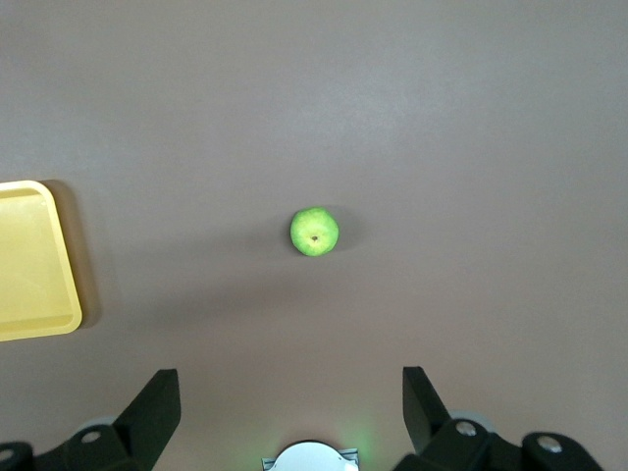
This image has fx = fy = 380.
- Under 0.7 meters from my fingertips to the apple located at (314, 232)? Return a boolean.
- True
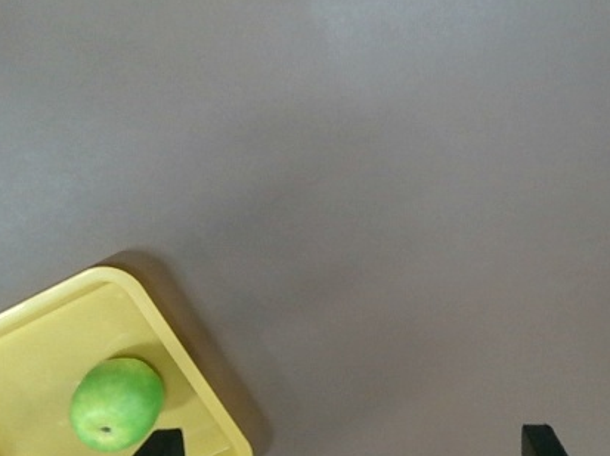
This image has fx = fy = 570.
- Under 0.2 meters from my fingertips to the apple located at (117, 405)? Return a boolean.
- False
